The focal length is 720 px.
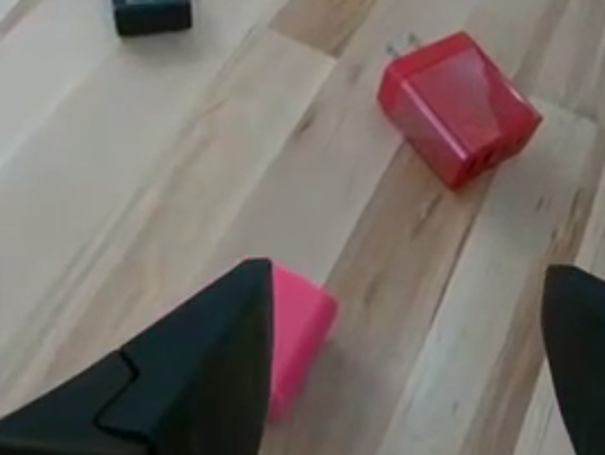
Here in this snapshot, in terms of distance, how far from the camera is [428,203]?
0.997ft

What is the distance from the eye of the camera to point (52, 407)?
0.220 ft

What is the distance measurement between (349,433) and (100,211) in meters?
0.128

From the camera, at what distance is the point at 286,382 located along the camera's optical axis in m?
0.231

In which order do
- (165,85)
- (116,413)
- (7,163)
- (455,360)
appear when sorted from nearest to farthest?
(116,413) < (455,360) < (7,163) < (165,85)

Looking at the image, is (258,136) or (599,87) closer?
(258,136)

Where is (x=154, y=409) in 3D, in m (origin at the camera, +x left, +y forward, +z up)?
(0.013, 0.066, -0.016)

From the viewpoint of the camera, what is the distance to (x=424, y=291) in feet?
0.933

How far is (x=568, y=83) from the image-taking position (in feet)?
1.129

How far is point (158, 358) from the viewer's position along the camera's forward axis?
76 mm

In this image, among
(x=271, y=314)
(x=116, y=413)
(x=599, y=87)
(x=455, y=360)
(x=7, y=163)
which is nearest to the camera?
(x=116, y=413)

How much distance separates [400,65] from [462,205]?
0.216 feet

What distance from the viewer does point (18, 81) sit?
31.5 centimetres

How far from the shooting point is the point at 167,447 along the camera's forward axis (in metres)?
0.063

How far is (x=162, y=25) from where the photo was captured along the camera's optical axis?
13.04 inches

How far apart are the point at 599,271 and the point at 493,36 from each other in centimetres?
13.3

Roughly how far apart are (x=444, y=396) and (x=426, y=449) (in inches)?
0.81

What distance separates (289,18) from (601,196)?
0.169 metres

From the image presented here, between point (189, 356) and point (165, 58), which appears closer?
point (189, 356)

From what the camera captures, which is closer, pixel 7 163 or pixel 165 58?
pixel 7 163

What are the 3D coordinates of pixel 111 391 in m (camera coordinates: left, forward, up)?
(0.018, 0.069, -0.015)

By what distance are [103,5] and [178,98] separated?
0.220 ft

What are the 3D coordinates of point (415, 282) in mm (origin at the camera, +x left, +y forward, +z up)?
(-45, 285, -22)
